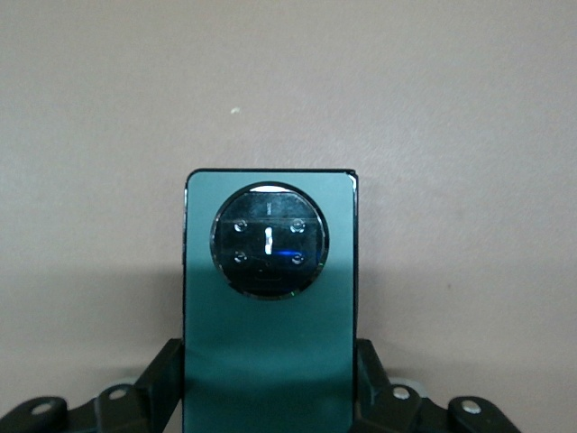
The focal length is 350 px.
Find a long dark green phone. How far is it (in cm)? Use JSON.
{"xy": [269, 257], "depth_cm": 13.5}
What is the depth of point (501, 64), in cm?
15.4
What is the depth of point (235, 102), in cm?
15.5
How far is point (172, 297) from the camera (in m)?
0.15
